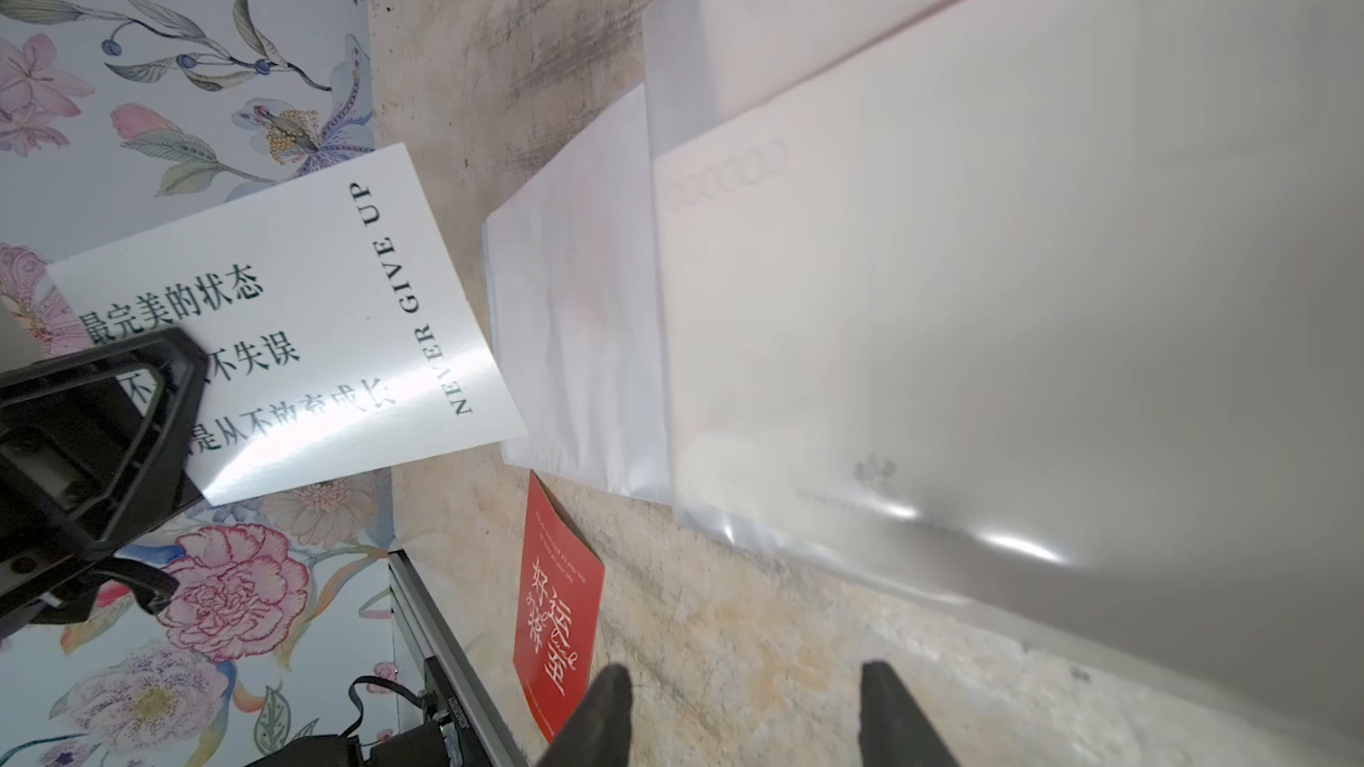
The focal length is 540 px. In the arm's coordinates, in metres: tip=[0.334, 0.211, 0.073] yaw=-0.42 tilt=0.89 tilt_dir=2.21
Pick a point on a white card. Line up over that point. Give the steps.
White card: at (318, 306)
Where the gripper would land: (929, 595)
Gap right in the picture: about -0.146 m
Gap up in the picture: about 0.069 m
Picture right, in the arm's axes = (cos(yaw), sin(yaw)) = (cos(-0.42), sin(-0.42)) = (0.913, -0.408)
Picture up, in the arm's axes = (-sin(yaw), cos(yaw)) = (0.408, 0.913)
Move = gap right * picture right + gap up * picture up = -0.146 * (0.913, -0.408) + 0.069 * (0.408, 0.913) = (-0.105, 0.123) m
Goal = tip + move = (0.334, 0.211) + (-0.105, 0.123) = (0.229, 0.334) m
Distance to move = sqrt((-0.105)^2 + 0.123^2) = 0.162 m
Lined up before moving (within 0.02 m)? 0.162 >= 0.02, so no
